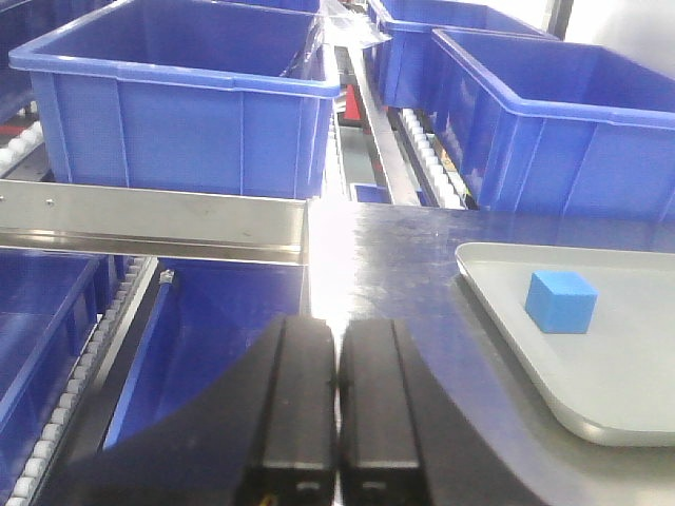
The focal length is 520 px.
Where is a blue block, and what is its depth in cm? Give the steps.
Position in the image: (561, 297)
Edge pixels: (559, 332), (563, 272)
Apparent size = √((563 - 559)² + (332 - 272)²) = 60 px
Physical size ≈ 4.6 cm
Depth = focal length × physical size / apparent size = 520 × 4.6 / 60 = 39.9 cm
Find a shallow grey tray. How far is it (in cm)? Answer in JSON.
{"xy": [605, 380], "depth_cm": 34.9}
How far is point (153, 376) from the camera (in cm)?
98.9
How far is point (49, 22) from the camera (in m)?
0.836
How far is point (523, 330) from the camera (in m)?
0.396
